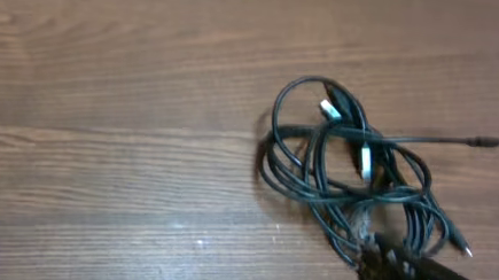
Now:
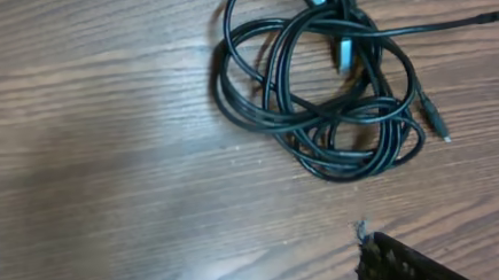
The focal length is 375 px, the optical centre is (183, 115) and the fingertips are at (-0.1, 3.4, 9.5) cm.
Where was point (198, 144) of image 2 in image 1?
[243, 217]
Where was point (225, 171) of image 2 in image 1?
[266, 246]
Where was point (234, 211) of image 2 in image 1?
out of view
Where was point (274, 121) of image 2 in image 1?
[312, 193]
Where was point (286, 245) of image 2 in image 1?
out of view
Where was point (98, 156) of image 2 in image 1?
[152, 209]
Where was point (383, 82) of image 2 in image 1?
[401, 176]
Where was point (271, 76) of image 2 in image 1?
[309, 162]
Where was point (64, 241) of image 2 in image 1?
out of view
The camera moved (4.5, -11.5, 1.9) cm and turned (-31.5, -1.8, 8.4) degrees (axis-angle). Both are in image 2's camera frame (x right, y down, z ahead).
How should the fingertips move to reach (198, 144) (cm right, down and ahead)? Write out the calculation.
Match in image 1: (243, 217)
Lens distortion: small
With the camera's turn undone = (243, 217) rotated by (31.5, 1.8, -8.4) degrees = (255, -5)
Disparity in y = -5 - 144 = -149 px
Pixels from centre = -5 - 115 = -120 px
Depth = (focal length * move down - pixels from centre * move ahead) / disparity = (375 * (-11.5) - (-120) * 1.9) / (-149) = (-4312.5 - (-228)) / (-149) = -4084.5 / (-149) = 27.4 cm
Right of the camera = (x - centre x) * depth / focal length = (198 - 183) * 27.4 / 375 = 1.1 cm
Down from the camera = (y - centre y) * depth / focal length = (144 - 115) * 27.4 / 375 = 2.1 cm
From the fingertips = (right, down, depth) - fingertips = (1.1, 2.1, 27.4) - (-0.1, 3.4, 9.5) = (1.2, -1.3, 17.9) cm
Between the fingers? no
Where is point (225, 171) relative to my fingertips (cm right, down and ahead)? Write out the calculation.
Match in image 1: (266, 246)
Lens distortion: small
With the camera's turn undone = (266, 246) rotated by (31.5, 1.8, -8.4) degrees = (279, 20)
Disparity in y = 20 - 171 = -151 px
Pixels from centre = 20 - 115 = -95 px
Depth = (focal length * move down - pixels from centre * move ahead) / disparity = (375 * (-11.5) - (-95) * 1.9) / (-151) = (-4312.5 - (-180.5)) / (-151) = -4132 / (-151) = 27.4 cm
Right of the camera = (x - centre x) * depth / focal length = (225 - 183) * 27.4 / 375 = 3.1 cm
Down from the camera = (y - centre y) * depth / focal length = (171 - 115) * 27.4 / 375 = 4.1 cm
From the fingertips = (right, down, depth) - fingertips = (3.1, 4.1, 27.4) - (-0.1, 3.4, 9.5) = (3.2, 0.7, 17.9) cm
Between the fingers? no
